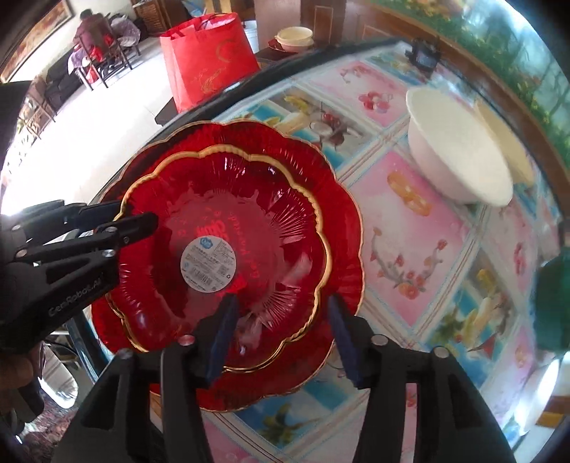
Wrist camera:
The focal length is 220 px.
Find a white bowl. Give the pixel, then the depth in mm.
(x=460, y=156), 181 millimetres
